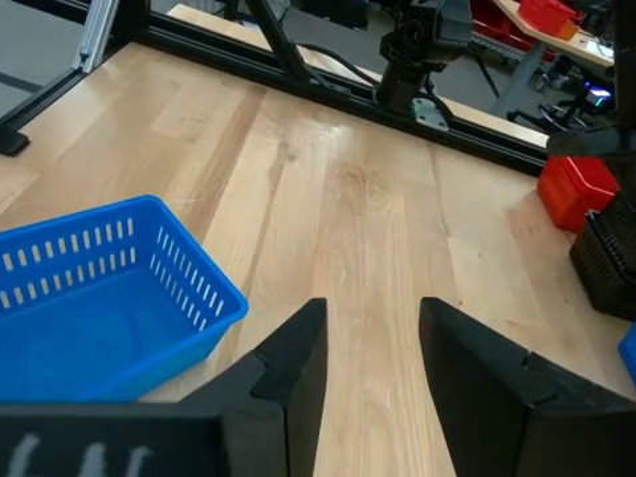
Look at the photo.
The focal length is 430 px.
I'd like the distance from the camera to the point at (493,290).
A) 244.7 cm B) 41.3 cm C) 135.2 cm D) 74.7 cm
B)

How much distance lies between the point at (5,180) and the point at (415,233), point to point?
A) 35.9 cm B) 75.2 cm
A)

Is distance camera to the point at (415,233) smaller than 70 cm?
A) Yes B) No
A)

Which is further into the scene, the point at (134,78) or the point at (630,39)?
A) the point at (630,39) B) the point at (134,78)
B)

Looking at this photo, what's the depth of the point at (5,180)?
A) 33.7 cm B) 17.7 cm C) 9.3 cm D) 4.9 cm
A)

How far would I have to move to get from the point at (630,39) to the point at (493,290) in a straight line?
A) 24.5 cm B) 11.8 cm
A)

